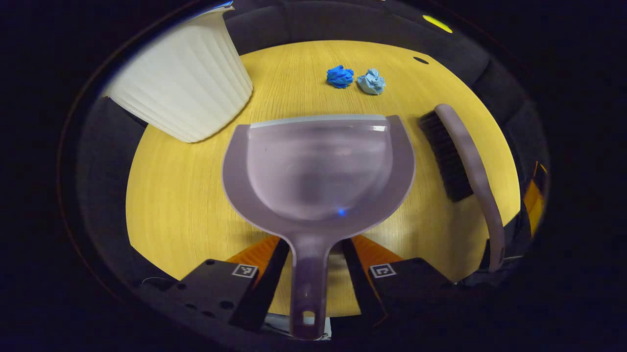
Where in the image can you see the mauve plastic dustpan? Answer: [318, 166]
